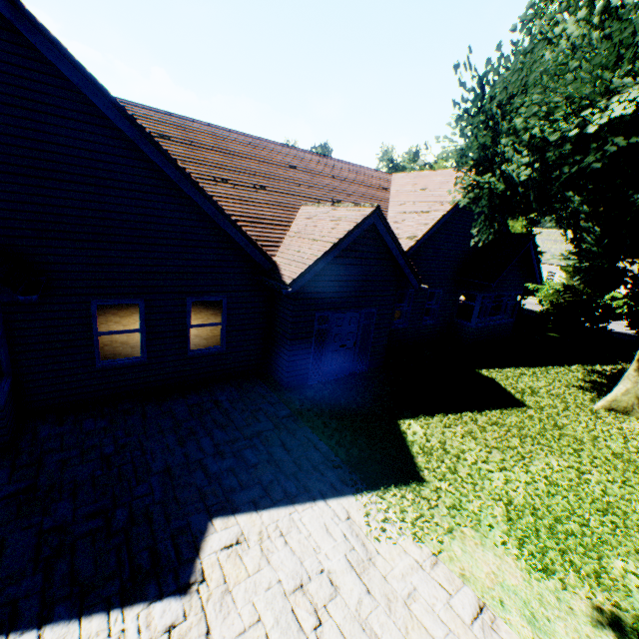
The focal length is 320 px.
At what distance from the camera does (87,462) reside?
5.92 m

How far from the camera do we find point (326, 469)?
21.1 feet

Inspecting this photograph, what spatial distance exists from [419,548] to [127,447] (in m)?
5.69

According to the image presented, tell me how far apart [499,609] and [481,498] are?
203 cm

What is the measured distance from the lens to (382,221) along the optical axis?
8914 millimetres

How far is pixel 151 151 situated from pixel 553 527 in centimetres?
1044

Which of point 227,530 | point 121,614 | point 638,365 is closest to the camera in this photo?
point 121,614

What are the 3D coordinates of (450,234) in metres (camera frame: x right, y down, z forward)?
(5.66, -3.68, 13.77)

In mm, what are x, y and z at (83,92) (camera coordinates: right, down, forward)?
(-4218, -4057, 5707)

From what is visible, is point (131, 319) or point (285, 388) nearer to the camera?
point (285, 388)

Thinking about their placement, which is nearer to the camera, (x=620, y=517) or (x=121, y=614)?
(x=121, y=614)

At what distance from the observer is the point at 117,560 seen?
4.35 meters

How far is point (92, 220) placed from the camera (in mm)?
6617

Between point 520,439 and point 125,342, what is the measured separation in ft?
41.3

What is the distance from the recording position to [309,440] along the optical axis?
7223mm

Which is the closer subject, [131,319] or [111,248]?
[111,248]

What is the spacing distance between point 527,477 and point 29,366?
35.5 feet

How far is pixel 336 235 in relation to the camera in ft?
27.8

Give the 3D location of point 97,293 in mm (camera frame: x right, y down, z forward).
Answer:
(-4886, -582, 7027)

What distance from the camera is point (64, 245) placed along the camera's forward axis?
648 cm

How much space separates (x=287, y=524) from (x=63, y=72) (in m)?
8.50

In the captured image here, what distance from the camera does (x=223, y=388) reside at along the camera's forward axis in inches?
354

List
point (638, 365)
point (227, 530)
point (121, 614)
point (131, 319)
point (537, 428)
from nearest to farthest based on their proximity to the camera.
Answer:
point (121, 614) < point (227, 530) < point (537, 428) < point (638, 365) < point (131, 319)
